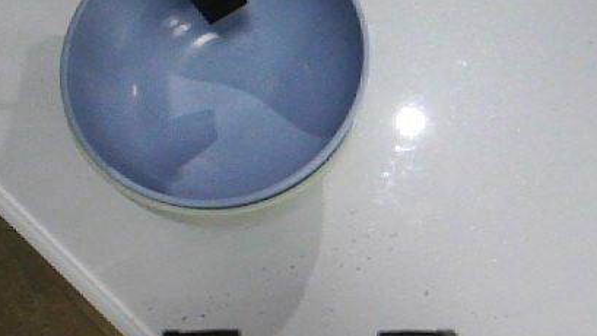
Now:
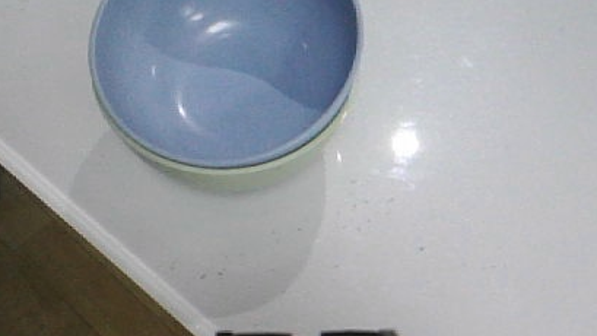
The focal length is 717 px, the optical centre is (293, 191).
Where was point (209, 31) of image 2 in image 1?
[197, 43]
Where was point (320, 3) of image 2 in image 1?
[322, 17]
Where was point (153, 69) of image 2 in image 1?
[135, 88]
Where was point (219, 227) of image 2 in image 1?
[204, 262]
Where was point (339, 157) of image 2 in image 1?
[339, 184]
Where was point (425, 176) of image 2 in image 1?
[433, 208]
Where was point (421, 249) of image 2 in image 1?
[426, 293]
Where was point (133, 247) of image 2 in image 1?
[108, 284]
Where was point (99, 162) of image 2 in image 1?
[74, 185]
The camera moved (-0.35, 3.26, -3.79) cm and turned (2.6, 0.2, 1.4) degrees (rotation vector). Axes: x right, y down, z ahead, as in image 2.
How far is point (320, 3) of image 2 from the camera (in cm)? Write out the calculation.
In image 1: (322, 17)
Lens distortion: small
Corrected for the turn = (322, 17) rotated by (-2.6, -0.2, -1.4) degrees = (315, 51)
Parallax in y = 51 - 3 = 48 px
Pixels from centre = 51 - 191 = -140 px
Depth = (focal length × move down - pixels from centre × move ahead) / parallax = (717 × 3.26 - (-140) × (-3.79)) / 48 = (2337.42 - 530.6) / 48 = 1806.82 / 48 = 37.6 cm
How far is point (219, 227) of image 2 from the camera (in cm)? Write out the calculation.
In image 1: (204, 262)
Lens distortion: small
Corrected for the turn = (204, 262) rotated by (-2.6, -0.2, -1.4) degrees = (203, 297)
Parallax in y = 297 - 227 = 70 px
Pixels from centre = 297 - 191 = 106 px
Depth = (focal length × move down - pixels from centre × move ahead) / parallax = (717 × 3.26 - 106 × (-3.79)) / 70 = (2337.42 - (-401.74)) / 70 = 2739.16 / 70 = 39.1 cm
